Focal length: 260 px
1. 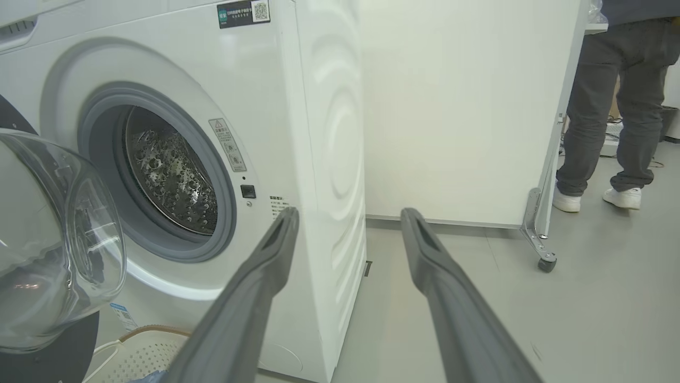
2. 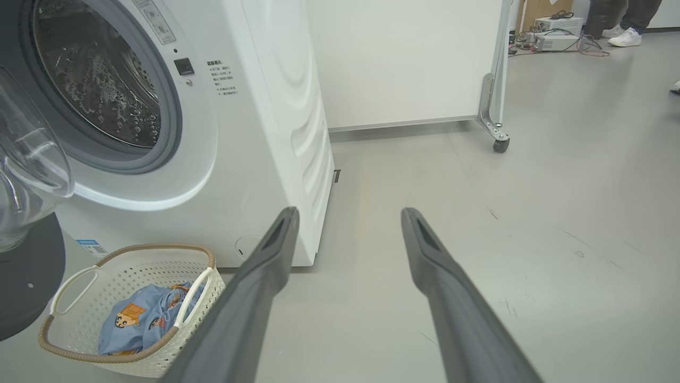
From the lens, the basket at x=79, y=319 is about forty-nine centimetres away.
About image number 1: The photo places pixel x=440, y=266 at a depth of eight centimetres.
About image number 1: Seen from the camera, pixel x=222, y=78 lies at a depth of thirty centimetres.
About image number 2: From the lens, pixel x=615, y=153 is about eighty centimetres away.
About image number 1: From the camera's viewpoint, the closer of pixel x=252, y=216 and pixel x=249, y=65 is pixel x=249, y=65.
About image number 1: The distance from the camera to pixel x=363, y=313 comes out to seventy-four centimetres.
